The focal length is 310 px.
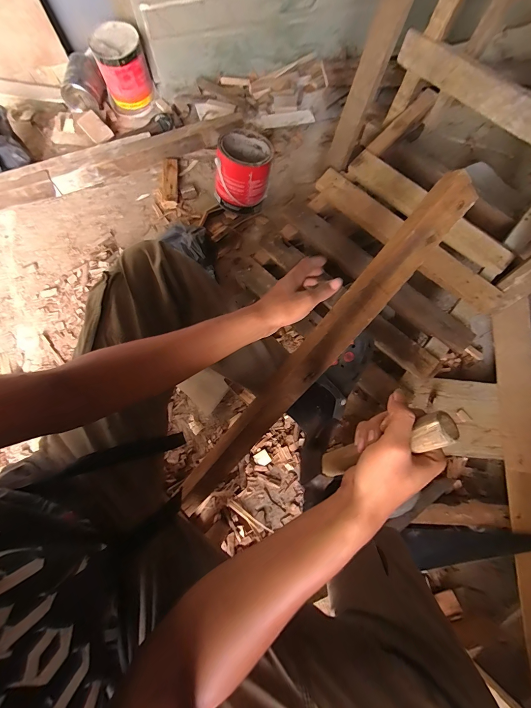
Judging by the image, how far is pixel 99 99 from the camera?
1.03 meters

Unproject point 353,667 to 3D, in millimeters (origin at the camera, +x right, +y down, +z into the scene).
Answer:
(86, 308, 301)

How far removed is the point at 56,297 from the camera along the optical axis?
0.85 metres

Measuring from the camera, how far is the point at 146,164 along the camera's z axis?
3.223 feet

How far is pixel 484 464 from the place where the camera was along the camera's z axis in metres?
0.75

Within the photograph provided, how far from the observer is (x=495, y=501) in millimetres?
709

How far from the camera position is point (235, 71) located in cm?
108.4

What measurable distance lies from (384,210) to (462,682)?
0.80m

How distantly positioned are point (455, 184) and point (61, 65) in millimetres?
1330

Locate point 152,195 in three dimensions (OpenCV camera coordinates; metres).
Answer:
(-0.351, -0.492, 0.953)

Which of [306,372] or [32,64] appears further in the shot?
[32,64]

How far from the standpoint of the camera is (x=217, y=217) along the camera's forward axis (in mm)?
937

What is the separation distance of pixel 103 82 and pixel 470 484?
5.309ft

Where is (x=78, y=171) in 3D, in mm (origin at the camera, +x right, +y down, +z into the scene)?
(-559, -546, 917)

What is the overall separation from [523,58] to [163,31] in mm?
1320

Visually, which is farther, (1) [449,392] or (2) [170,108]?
(2) [170,108]

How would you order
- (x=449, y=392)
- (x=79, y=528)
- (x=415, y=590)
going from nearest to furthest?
(x=79, y=528), (x=415, y=590), (x=449, y=392)

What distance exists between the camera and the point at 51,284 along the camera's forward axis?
865mm

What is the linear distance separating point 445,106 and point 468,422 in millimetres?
981

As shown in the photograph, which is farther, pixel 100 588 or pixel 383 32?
pixel 383 32

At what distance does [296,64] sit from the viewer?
109.7 cm

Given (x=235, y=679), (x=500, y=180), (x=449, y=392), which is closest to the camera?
(x=235, y=679)

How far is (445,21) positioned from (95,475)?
42.69 inches
